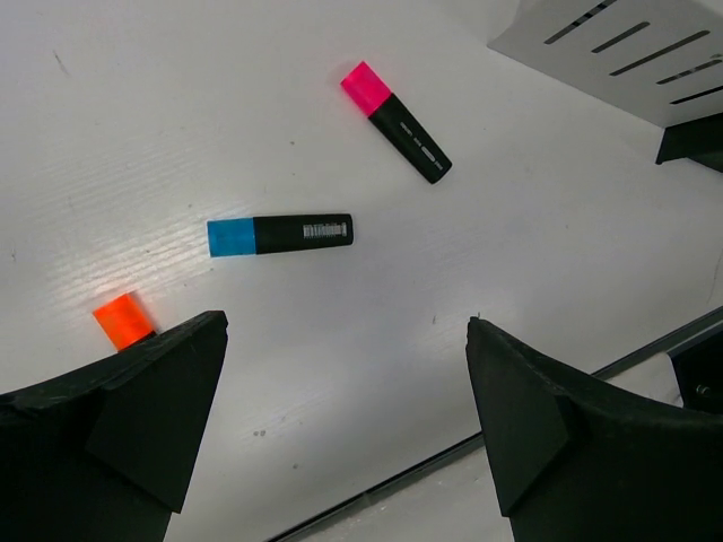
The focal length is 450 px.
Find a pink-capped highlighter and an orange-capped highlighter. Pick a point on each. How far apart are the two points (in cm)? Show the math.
Pink-capped highlighter: pixel (385, 110), depth ≈ 33.1 cm
Orange-capped highlighter: pixel (121, 318), depth ≈ 30.2 cm
Gap in the image plane ≈ 23.9 cm
Depth gap = 33.1 − 30.2 = 2.9 cm
Straight-line distance = √(gap in the image plane² + depth gap²) = √(23.9² + 2.9²) = 24.1 cm
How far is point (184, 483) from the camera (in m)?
0.118
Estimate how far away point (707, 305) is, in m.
0.430
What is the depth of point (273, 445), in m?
0.346
